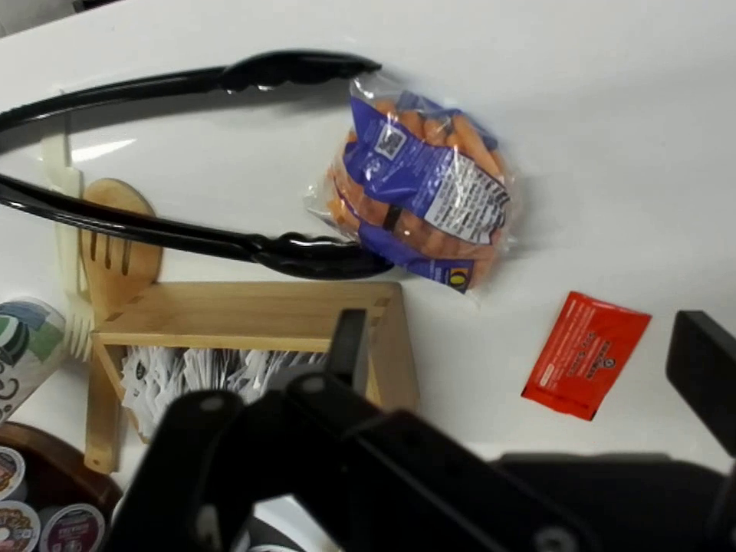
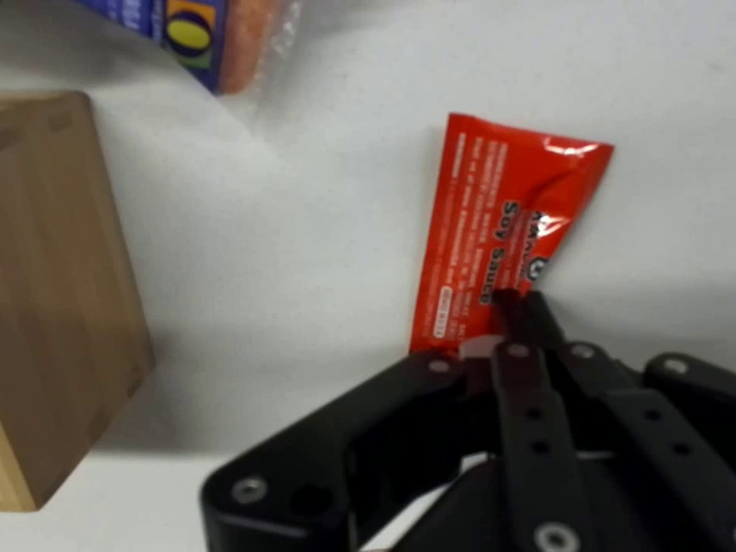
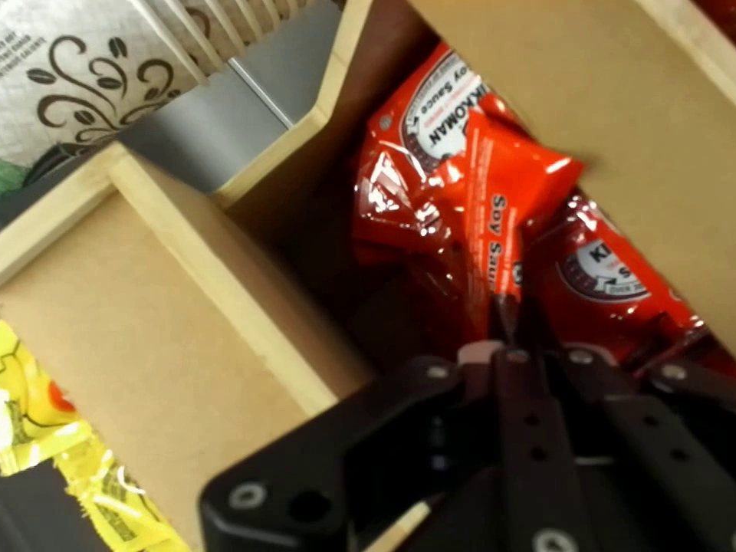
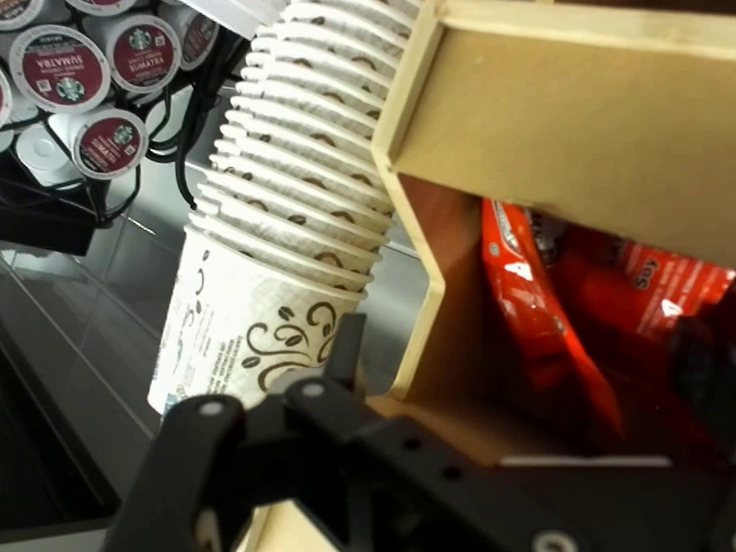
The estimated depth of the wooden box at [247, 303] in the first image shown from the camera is 0.341 m.
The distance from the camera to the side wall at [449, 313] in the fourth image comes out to 0.216 m.
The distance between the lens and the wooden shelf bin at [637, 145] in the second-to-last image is 0.131 m.
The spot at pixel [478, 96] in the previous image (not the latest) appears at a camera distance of 0.166 m.
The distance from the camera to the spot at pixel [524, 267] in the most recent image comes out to 0.191 m.
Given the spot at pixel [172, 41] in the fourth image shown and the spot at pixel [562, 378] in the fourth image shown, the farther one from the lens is the spot at pixel [172, 41] in the fourth image shown.
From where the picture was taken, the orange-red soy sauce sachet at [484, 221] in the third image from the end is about 0.153 m away.
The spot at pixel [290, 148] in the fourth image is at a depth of 0.251 m.
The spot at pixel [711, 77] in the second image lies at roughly 0.134 m from the camera.
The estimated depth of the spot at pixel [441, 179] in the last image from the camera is 0.151 m.
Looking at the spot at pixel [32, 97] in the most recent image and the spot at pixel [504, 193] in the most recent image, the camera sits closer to the spot at pixel [504, 193] in the most recent image.
